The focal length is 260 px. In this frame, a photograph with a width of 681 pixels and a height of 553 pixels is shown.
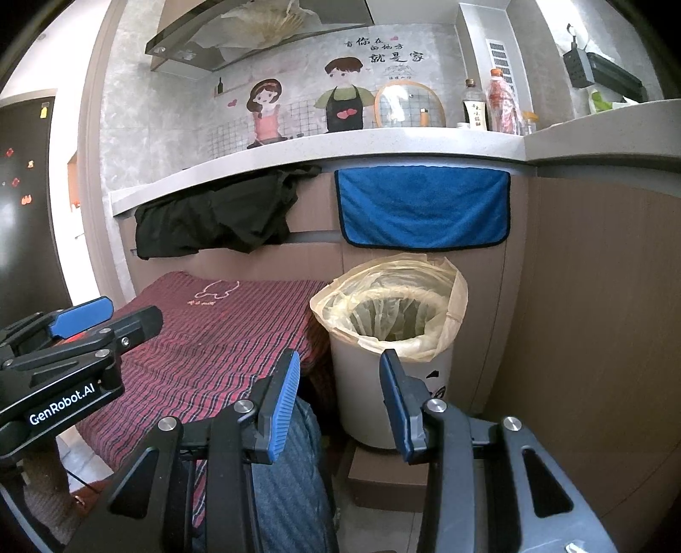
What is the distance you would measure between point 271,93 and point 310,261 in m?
0.968

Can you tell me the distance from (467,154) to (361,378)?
0.452 metres

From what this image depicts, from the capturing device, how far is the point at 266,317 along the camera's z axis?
0.486m

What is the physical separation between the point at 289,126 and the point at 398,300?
963mm

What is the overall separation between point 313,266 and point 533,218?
1.665ft

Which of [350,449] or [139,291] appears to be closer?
[350,449]

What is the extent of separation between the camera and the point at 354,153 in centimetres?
46.8

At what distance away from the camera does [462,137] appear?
396 millimetres

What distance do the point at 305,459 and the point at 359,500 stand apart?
1.179 ft

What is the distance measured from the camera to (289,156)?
0.502m

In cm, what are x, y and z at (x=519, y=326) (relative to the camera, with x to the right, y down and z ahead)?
(40.8, 8.6, 48.3)

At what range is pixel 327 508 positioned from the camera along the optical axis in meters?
0.259

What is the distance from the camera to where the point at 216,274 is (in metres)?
0.710

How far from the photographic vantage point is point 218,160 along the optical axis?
1.781ft

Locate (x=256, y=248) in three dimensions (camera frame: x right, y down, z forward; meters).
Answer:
(-0.190, -0.092, 0.582)

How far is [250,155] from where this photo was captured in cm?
52.1

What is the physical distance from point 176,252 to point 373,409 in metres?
0.698

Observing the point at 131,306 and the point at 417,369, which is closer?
the point at 417,369

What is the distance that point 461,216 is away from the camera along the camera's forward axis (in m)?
0.470

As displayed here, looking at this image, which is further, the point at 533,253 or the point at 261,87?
the point at 261,87

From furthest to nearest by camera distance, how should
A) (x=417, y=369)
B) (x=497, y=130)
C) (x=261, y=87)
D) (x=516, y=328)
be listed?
(x=261, y=87)
(x=497, y=130)
(x=516, y=328)
(x=417, y=369)

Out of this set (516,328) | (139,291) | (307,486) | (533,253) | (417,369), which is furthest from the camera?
(139,291)

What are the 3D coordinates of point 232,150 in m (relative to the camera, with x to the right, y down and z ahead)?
(-0.542, -0.707, 1.127)
